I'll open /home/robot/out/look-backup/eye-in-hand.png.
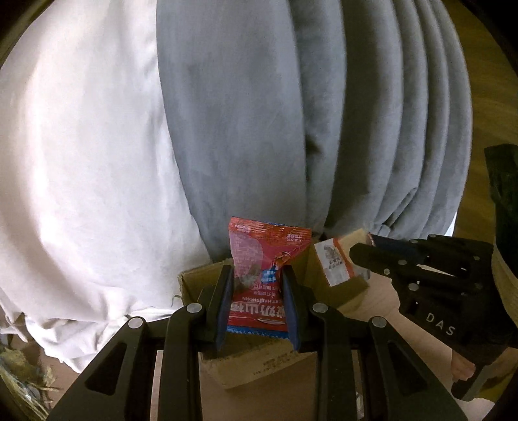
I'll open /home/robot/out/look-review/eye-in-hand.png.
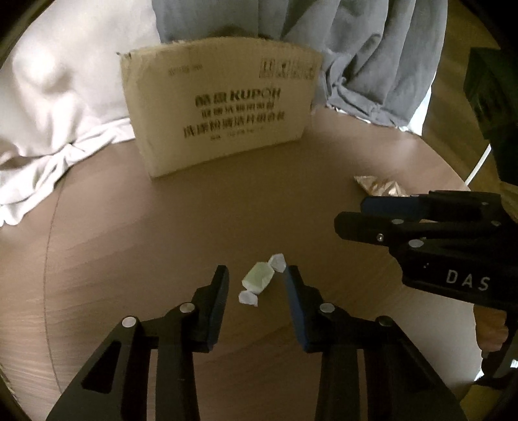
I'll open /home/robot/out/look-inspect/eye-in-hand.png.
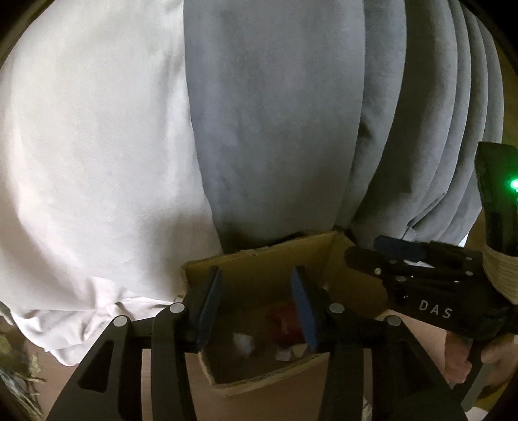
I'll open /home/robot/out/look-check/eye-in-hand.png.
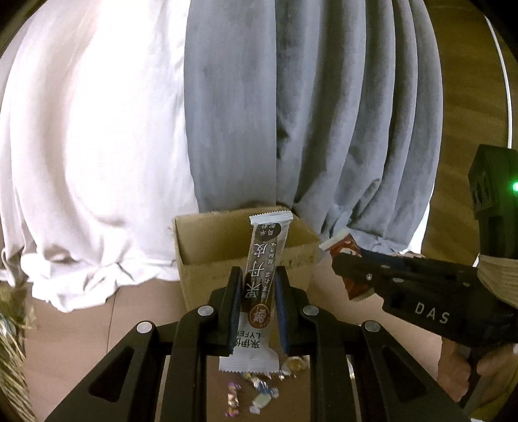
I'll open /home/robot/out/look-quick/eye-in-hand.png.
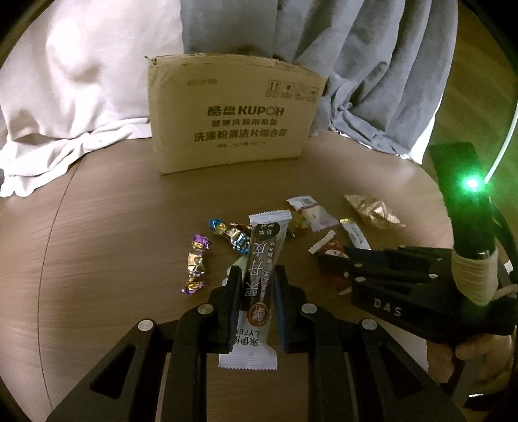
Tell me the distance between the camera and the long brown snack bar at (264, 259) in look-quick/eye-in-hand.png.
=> 11.3 cm
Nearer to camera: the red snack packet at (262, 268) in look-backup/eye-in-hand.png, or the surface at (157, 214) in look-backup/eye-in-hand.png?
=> the red snack packet at (262, 268) in look-backup/eye-in-hand.png
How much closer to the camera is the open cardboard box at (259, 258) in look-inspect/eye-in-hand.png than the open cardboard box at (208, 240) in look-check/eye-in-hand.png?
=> 14.5 cm
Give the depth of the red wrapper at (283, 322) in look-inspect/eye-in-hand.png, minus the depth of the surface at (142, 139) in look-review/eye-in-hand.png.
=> 11.2 cm
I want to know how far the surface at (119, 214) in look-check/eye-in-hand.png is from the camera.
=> 29.1 cm
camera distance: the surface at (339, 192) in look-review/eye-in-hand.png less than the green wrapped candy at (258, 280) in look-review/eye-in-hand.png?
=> no
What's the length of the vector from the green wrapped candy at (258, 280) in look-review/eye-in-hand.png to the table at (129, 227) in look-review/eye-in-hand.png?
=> 14.1 cm
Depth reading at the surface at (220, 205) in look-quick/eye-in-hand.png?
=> 22.6 cm
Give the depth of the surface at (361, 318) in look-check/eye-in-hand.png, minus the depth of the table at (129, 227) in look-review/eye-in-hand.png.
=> 16.0 cm
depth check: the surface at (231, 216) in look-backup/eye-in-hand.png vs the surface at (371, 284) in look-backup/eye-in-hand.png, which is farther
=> the surface at (371, 284) in look-backup/eye-in-hand.png
